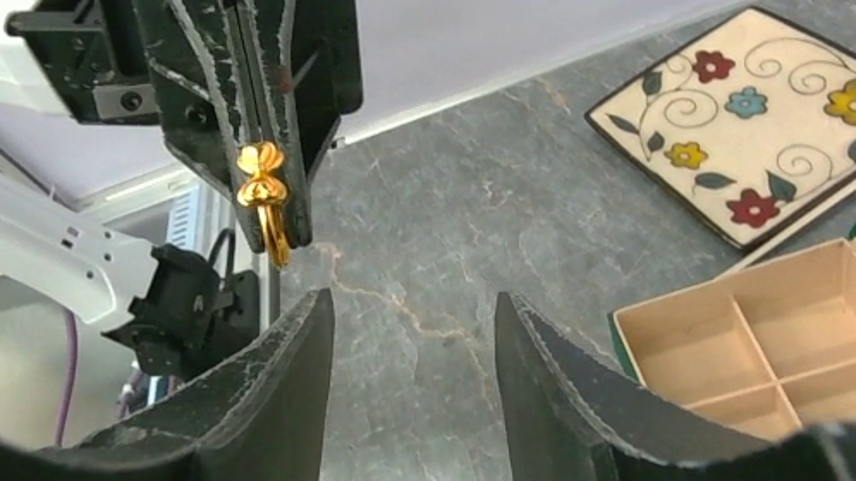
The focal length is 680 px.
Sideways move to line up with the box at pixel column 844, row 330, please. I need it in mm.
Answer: Maybe 301 mm to the right.
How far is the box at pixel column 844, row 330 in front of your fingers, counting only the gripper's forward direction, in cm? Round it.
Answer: The box at pixel column 844, row 330: 16 cm.
